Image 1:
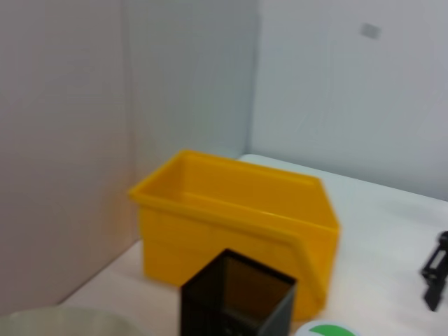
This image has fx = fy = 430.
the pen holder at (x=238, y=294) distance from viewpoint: 404 mm
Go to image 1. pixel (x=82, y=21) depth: 401 mm
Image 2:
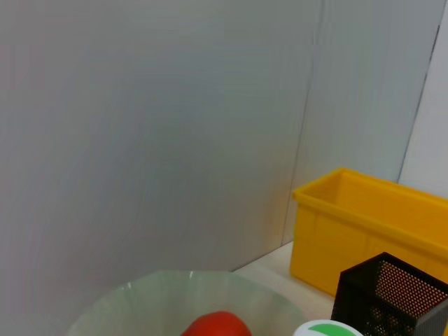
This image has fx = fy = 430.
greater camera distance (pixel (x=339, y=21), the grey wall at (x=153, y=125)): pixel (x=339, y=21)
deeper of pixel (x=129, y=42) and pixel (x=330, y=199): pixel (x=330, y=199)
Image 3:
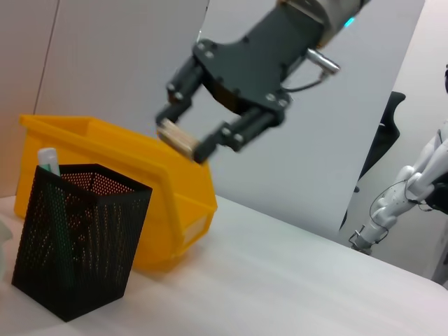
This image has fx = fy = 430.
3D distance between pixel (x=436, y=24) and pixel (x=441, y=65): 218 mm
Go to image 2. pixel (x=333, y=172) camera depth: 588 mm
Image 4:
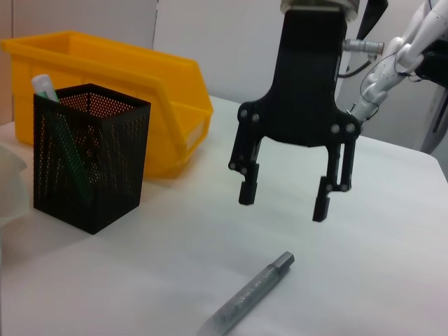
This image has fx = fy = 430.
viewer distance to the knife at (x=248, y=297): 333 mm
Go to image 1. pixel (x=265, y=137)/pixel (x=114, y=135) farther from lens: pixel (x=265, y=137)
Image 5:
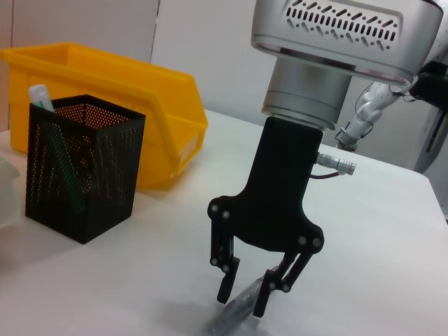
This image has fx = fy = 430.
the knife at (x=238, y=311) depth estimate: 334 mm
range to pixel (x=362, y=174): 724 mm
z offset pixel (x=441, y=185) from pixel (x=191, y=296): 1711 mm
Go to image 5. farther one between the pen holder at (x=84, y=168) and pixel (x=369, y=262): pixel (x=369, y=262)
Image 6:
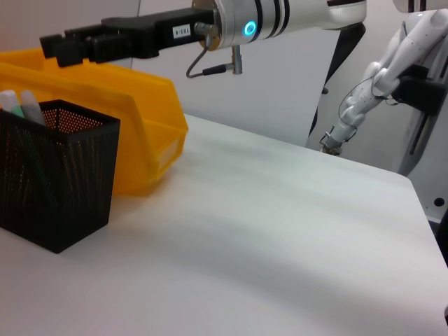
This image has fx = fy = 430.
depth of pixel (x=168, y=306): 342 mm
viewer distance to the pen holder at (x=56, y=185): 351 mm
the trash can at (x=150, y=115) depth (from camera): 580 mm
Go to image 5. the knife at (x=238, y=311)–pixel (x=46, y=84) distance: 325 mm
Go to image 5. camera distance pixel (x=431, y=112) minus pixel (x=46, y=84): 1571 mm
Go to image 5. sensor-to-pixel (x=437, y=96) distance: 1895 mm
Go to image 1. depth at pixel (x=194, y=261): 472 mm
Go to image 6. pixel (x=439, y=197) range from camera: 2108 mm
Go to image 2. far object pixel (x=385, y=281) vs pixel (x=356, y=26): pixel (x=356, y=26)
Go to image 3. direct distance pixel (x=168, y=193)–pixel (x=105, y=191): 64 mm
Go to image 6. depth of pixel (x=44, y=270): 351 mm
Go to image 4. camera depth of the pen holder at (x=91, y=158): 356 mm
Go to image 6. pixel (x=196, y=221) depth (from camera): 476 mm
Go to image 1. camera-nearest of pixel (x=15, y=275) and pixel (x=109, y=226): pixel (x=15, y=275)
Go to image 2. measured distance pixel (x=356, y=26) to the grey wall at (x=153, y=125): 346 mm
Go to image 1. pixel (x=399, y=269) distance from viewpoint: 568 mm
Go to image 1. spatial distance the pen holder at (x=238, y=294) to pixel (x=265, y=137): 525 mm
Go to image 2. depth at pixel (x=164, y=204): 429 mm
